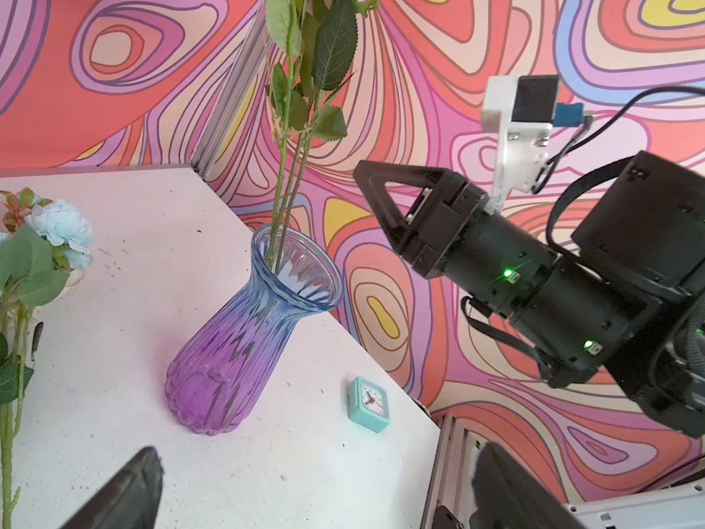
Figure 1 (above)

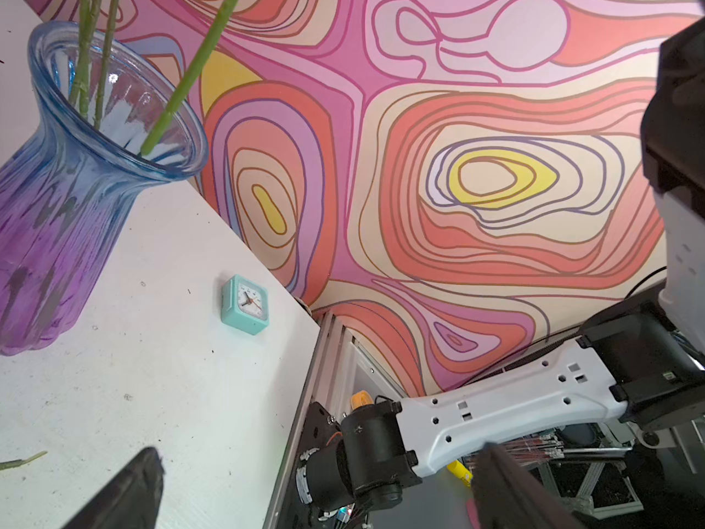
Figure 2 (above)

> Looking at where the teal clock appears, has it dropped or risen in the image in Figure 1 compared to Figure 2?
dropped
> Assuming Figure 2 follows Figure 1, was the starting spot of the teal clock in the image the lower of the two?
yes
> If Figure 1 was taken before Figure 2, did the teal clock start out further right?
yes
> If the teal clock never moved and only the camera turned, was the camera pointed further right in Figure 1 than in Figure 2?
no
